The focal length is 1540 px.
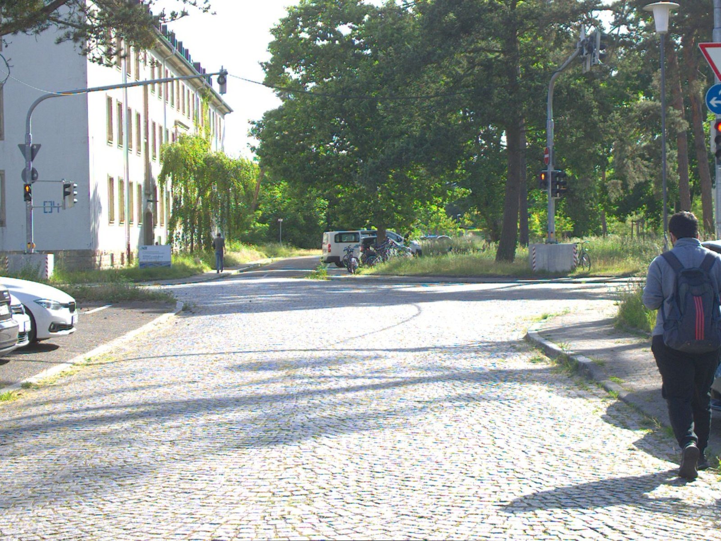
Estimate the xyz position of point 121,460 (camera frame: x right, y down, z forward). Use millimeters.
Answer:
(-1635, 1288, 10555)

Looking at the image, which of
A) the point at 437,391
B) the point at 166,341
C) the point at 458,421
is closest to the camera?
the point at 458,421

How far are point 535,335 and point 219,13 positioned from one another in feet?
40.5

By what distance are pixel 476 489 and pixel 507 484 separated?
33 cm

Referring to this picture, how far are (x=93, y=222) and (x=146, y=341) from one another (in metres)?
38.7

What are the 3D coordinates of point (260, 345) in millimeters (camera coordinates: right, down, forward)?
(-1375, 1027, 21229)

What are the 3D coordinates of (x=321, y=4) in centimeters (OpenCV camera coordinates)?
(-179, -1231, 7186)

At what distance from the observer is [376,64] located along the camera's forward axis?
2708 inches

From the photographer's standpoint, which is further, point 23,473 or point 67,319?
point 67,319

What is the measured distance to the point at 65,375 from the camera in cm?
1813

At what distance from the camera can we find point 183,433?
11924mm

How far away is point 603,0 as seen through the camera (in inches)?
1987

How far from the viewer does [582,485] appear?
9.33 meters

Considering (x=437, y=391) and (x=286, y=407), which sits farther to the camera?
(x=437, y=391)

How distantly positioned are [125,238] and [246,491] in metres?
59.2

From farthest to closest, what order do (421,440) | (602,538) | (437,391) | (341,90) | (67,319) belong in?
(341,90) > (67,319) > (437,391) > (421,440) > (602,538)

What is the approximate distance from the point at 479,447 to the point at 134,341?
538 inches

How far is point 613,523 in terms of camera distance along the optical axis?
26.8ft

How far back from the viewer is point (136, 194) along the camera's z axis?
233 feet

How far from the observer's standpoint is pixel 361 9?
70756 mm

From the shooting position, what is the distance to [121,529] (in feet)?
26.1

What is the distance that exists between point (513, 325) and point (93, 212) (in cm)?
3862
